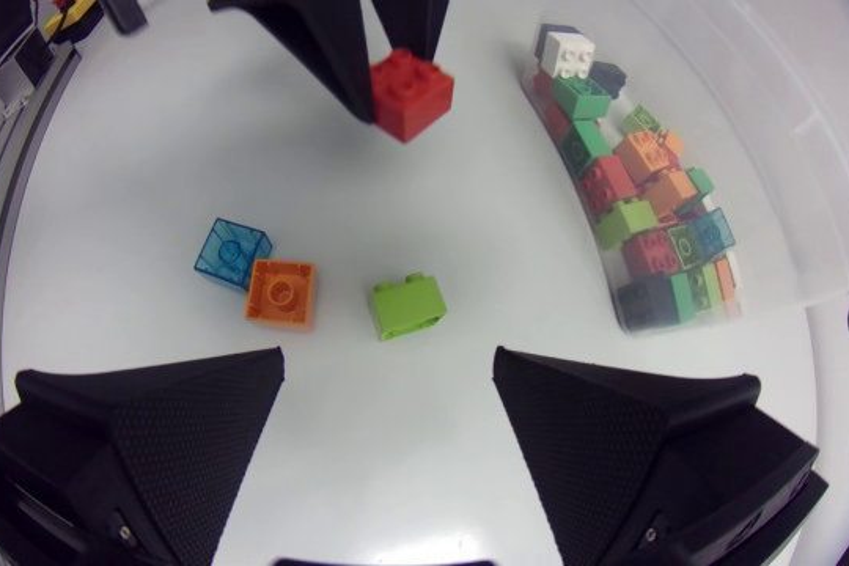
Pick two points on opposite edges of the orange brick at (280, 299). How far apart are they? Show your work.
Real span ≈ 3.2 cm
Endpoints: (277, 324), (285, 261)
Span in the image = √((285 - 277)² + (324 - 261)²) = 64 px
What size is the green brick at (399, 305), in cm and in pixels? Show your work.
Real span ≈ 3.4 cm
Endpoints: (371, 315), (441, 292)
Span in the image = √((441 - 371)² + (315 - 292)²) = 74 px
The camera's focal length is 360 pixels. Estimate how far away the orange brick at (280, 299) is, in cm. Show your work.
Depth = focal length · real span / span in the image = 360 · 3.2 / 64 = 18.0 cm
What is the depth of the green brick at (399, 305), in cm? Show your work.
Depth = focal length · real span / span in the image = 360 · 3.4 / 74 = 16.5 cm
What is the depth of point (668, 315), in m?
0.153
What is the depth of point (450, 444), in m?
0.170
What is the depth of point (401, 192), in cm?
21.8
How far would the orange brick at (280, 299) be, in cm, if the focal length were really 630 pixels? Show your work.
Depth = focal length · real span / span in the image = 630 · 3.2 / 64 = 31.5 cm
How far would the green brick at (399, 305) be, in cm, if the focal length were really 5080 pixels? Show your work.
Depth = focal length · real span / span in the image = 5080 · 3.4 / 74 = 233.4 cm
